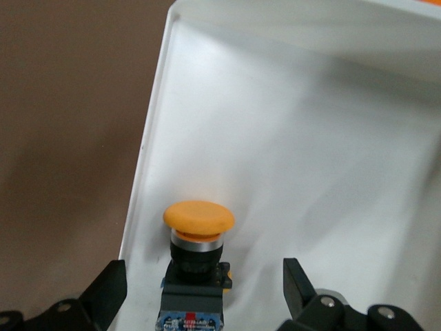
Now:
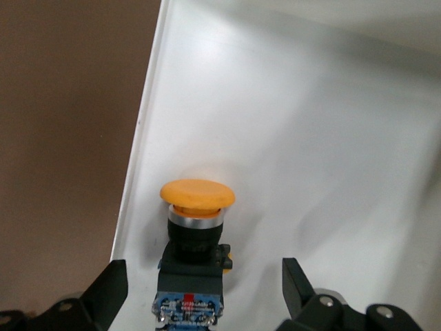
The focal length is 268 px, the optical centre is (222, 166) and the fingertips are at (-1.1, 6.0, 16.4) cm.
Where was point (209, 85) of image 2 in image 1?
[209, 111]
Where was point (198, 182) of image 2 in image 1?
[199, 204]
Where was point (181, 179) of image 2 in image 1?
[183, 201]
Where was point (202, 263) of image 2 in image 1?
[203, 283]
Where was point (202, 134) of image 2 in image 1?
[203, 157]
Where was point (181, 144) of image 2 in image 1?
[183, 167]
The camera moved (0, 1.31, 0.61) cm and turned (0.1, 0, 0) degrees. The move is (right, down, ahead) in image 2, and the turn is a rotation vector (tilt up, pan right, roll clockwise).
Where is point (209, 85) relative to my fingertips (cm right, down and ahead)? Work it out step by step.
Match in image 1: (209, 111)
Lens distortion: small
With the camera's turn undone = (209, 111) rotated by (-0.1, 0, 0) degrees = (209, 111)
Shift in y = 111 − 85 = 26 px
Pixels from centre = 111 − 166 = -55 px
Depth = (focal length × move down − pixels from centre × move ahead) ÷ shift = (268 × 1.31 − (-55) × 0.61) ÷ 26 = (351.08 − (-33.55)) ÷ 26 = 384.63 ÷ 26 = 14.8 cm
Right of the camera = (x − centre x) × depth ÷ focal length = (209 − 222) × 14.8 ÷ 268 = -0.7 cm
Down from the camera = (y − centre y) × depth ÷ focal length = (85 − 166) × 14.8 ÷ 268 = -4.5 cm
Offset = (right, down, depth) − fingertips = (-0.7, -4.5, 14.8) − (-1.1, 6.0, 16.4) = (0.4, -10.5, -1.6) cm
Between the fingers? no
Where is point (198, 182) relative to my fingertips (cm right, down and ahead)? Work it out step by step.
Match in image 1: (199, 204)
Lens distortion: small
With the camera's turn undone = (199, 204) rotated by (-0.1, 0, 0) degrees = (199, 204)
Shift in y = 204 − 182 = 22 px
Pixels from centre = 204 − 166 = 38 px
Depth = (focal length × move down − pixels from centre × move ahead) ÷ shift = (268 × 1.31 − 38 × 0.61) ÷ 22 = (351.08 − 23.18) ÷ 22 = 327.9 ÷ 22 = 14.9 cm
Right of the camera = (x − centre x) × depth ÷ focal length = (198 − 222) × 14.9 ÷ 268 = -1.3 cm
Down from the camera = (y − centre y) × depth ÷ focal length = (182 − 166) × 14.9 ÷ 268 = 0.9 cm
Offset = (right, down, depth) − fingertips = (-1.3, 0.9, 14.9) − (-1.1, 6.0, 16.4) = (-0.2, -5.1, -1.5) cm
Between the fingers? no
